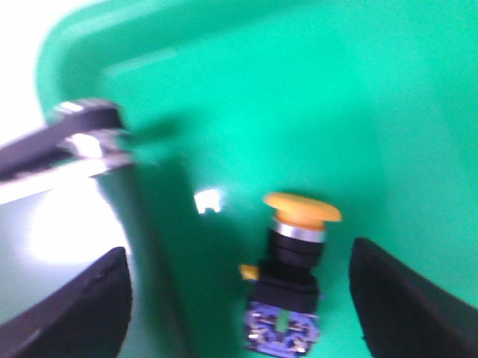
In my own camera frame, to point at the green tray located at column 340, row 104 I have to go up.
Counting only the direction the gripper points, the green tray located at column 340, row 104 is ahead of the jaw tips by 4.2 in.
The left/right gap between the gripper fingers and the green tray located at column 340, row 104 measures 2.2 in to the right.
